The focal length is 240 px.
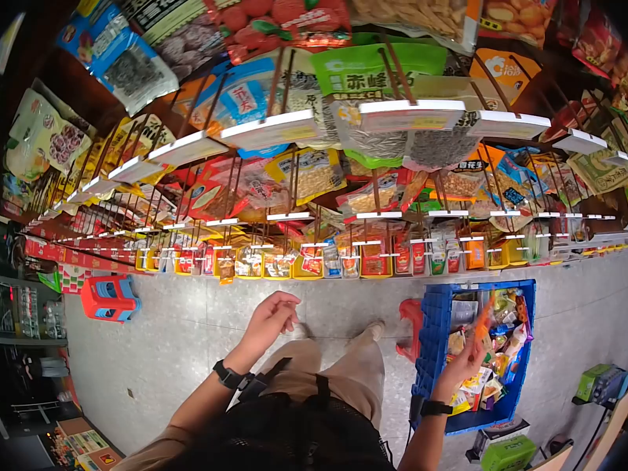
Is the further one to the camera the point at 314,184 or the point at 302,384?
the point at 314,184

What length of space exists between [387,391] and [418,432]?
3.644 ft

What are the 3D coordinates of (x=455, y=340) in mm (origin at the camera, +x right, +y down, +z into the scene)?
(523, 383, 720)

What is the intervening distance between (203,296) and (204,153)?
71.13 inches

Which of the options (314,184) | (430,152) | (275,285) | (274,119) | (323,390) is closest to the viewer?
(274,119)

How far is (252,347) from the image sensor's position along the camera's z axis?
37.4 cm

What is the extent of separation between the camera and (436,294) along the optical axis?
775mm

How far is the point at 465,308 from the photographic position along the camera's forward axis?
32.33 inches

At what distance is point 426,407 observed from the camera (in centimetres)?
42.2

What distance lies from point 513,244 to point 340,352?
4.342 ft

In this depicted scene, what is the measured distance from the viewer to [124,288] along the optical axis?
1802 millimetres

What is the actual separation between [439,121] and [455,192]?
1.790ft

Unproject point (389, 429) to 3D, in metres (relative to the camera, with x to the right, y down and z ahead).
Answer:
(0.540, 1.368, 1.244)

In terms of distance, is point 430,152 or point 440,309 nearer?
point 430,152

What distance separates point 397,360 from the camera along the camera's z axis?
1.351 m

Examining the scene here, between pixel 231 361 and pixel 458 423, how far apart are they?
3.242ft

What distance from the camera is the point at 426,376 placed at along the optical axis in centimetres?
70.3

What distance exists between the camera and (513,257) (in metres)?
1.081

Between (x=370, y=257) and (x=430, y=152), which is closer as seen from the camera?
(x=430, y=152)

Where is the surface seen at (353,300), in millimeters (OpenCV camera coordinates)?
(244, 401, 1462)

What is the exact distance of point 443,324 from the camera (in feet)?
2.188

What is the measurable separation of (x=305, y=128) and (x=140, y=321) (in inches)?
105.02

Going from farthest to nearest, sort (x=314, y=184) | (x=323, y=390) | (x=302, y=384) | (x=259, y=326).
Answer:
(x=314, y=184) > (x=302, y=384) > (x=323, y=390) > (x=259, y=326)
